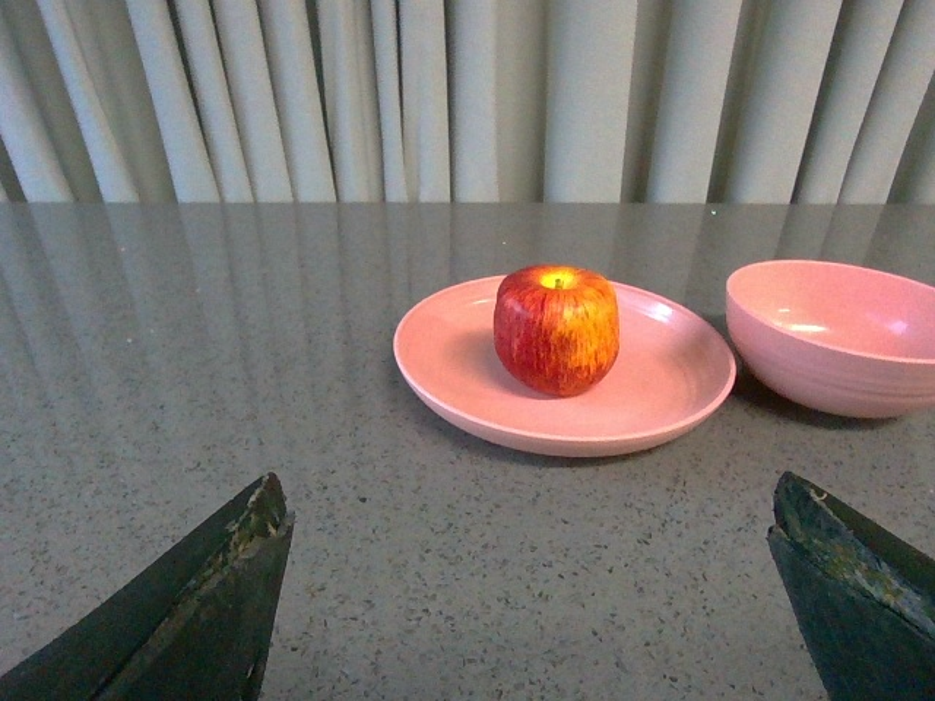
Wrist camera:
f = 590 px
If this image were split down the middle into two tiles, which tile would hold the part of the bowl at (x=865, y=365), left or right?
right
To tow the plate at (x=674, y=373) toward the nearer side edge of the picture, do you pull it left?
no
To slide the plate at (x=674, y=373) to the nearest side edge of the photo, which way should it move, right or left?
right
